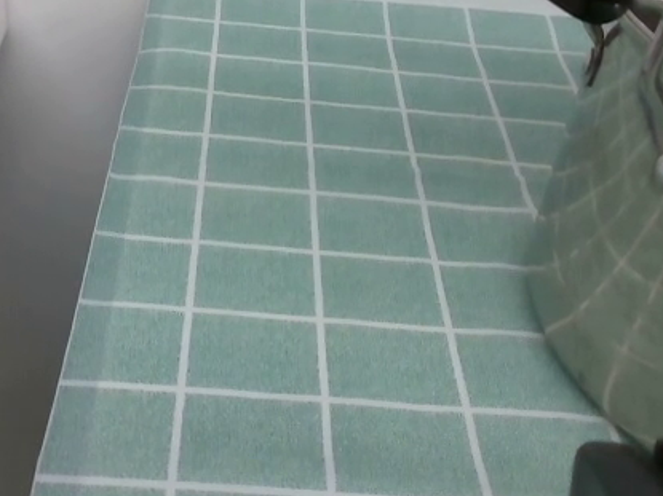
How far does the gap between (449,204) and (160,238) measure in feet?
0.418

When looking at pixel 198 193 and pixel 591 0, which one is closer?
pixel 591 0

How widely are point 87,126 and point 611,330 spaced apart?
389mm

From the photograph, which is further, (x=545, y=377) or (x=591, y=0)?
(x=545, y=377)

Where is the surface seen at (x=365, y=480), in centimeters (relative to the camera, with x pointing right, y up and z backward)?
(1.0, -7.2, -29.7)

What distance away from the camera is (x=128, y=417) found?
301 mm

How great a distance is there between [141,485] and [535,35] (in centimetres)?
38.1

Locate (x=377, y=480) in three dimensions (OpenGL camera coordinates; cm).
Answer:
(1.4, -7.2, -29.8)

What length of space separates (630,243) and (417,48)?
255 mm

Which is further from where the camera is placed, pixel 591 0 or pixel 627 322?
pixel 627 322

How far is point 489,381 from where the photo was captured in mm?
339

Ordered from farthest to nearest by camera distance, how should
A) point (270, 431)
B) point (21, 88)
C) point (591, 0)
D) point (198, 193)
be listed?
point (21, 88) > point (198, 193) > point (270, 431) > point (591, 0)

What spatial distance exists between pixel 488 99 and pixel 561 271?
0.574 ft

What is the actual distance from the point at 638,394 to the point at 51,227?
44.5 cm

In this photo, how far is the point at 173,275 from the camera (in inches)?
14.07

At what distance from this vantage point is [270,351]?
33.4cm

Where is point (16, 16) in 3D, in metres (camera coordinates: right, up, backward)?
(-0.183, 0.135, -0.555)

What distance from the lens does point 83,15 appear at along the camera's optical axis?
558 millimetres

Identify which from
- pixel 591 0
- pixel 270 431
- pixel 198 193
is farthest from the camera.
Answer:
pixel 198 193

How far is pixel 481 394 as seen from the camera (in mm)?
334

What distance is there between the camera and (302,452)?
301mm

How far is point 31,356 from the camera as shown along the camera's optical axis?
2.370 ft

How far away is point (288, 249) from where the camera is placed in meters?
0.380
